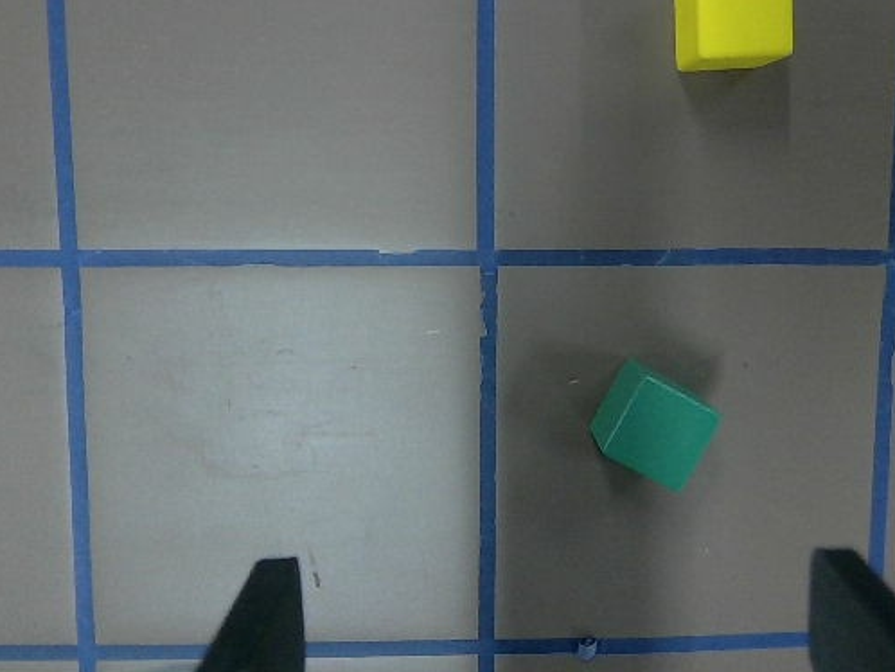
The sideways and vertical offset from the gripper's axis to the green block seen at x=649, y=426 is 2.9 in to the right and 2.3 in down.
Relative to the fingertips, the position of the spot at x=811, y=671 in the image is lower.
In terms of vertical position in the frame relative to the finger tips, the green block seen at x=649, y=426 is further up.
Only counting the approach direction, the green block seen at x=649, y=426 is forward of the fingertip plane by 11.2 in.
